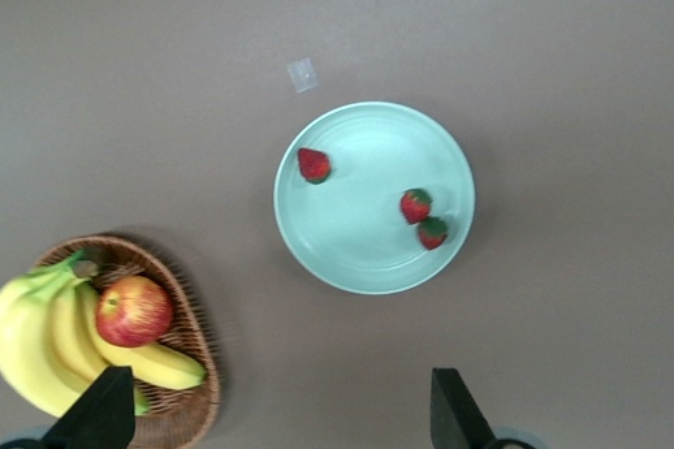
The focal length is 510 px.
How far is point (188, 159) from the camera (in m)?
0.54
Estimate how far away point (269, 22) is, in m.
0.50
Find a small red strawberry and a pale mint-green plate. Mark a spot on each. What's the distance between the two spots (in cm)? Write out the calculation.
Small red strawberry: pixel (432, 231), depth ≈ 49.7 cm
Pale mint-green plate: pixel (342, 227), depth ≈ 53.0 cm
Gap in the image plane ≈ 8.7 cm
Depth gap = 53.0 - 49.7 = 3.3 cm
Straight-line distance = √(gap in the image plane² + depth gap²) = √(8.7² + 3.3²) = 9.3 cm
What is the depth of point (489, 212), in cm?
51.4
